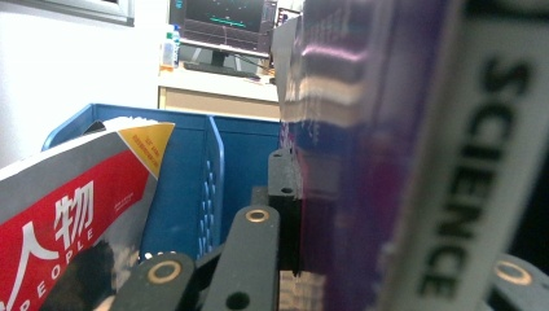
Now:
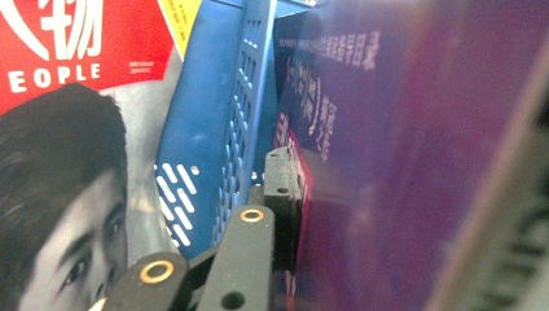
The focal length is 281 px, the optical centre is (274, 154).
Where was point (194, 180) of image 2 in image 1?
hidden
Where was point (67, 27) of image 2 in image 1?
[71, 224]
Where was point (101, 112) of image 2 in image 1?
[95, 256]
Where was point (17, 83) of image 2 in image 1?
[40, 290]
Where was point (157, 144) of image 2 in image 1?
[139, 242]
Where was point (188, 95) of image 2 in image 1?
[163, 199]
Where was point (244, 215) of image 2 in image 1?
on the gripper
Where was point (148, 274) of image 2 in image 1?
on the gripper
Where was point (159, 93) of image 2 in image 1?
[139, 209]
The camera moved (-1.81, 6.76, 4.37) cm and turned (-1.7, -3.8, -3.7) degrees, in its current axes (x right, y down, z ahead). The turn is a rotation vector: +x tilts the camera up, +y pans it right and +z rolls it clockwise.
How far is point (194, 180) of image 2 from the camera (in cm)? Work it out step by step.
Match in image 1: hidden, so can't triangulate
Estimated depth ≈ 23.3 cm
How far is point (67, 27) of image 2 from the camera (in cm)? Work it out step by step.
Match in image 1: (71, 224)
Lens distortion: small
Corrected for the turn = (71, 224) rotated by (1.7, 3.8, 3.7) degrees = (96, 200)
Shift in y = 200 − 27 = 173 px
Pixels from centre = 200 − 154 = 46 px
Depth = (focal length × move down − pixels from centre × move ahead) / shift = (281 × 6.76 − 46 × 4.37) / 173 = (1899.56 − 201.02) / 173 = 1698.54 / 173 = 9.8 cm
